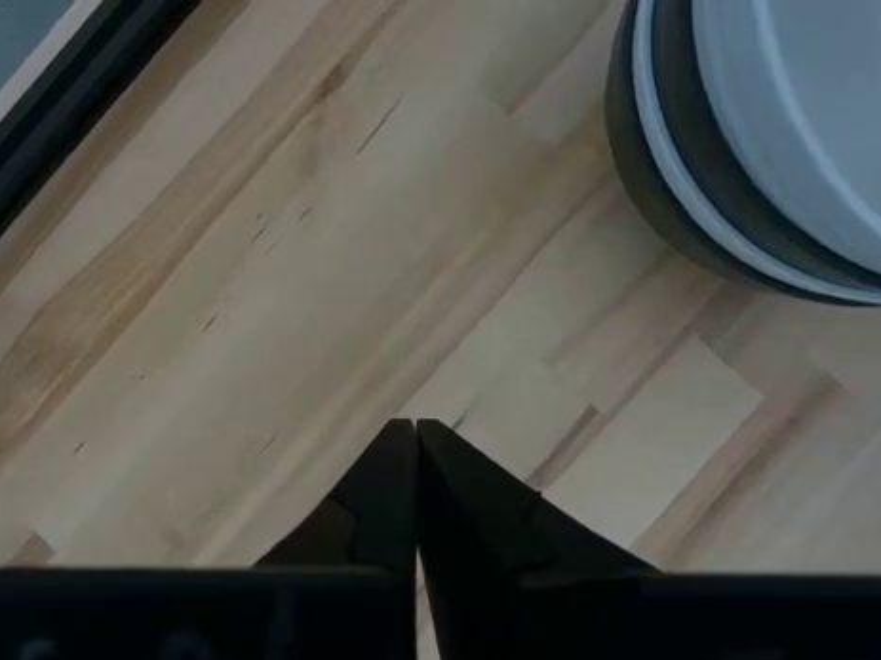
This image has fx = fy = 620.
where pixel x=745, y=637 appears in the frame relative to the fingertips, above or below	below
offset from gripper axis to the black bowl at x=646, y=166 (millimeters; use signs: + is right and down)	75, -44
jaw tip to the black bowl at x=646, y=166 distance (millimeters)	132
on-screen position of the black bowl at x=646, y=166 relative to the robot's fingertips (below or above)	above
